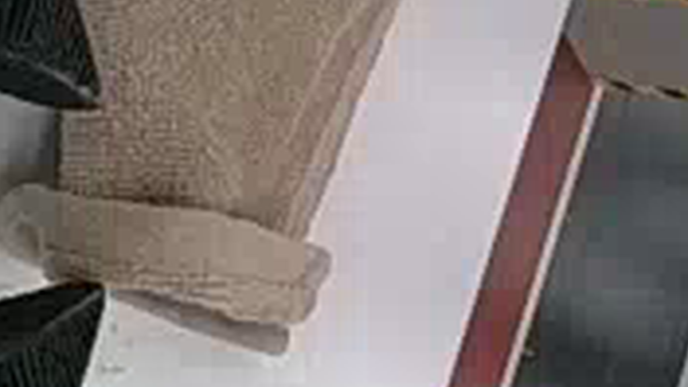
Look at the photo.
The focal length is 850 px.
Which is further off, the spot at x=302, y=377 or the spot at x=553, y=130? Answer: The spot at x=553, y=130.
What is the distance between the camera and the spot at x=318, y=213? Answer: 38.0 cm.
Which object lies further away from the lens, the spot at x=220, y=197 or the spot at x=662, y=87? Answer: The spot at x=662, y=87.
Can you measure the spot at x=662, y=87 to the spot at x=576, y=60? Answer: 30.9 cm.
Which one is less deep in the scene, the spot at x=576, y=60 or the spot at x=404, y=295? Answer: The spot at x=404, y=295.
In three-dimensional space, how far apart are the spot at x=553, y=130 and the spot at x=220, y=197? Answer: 270.2 cm.
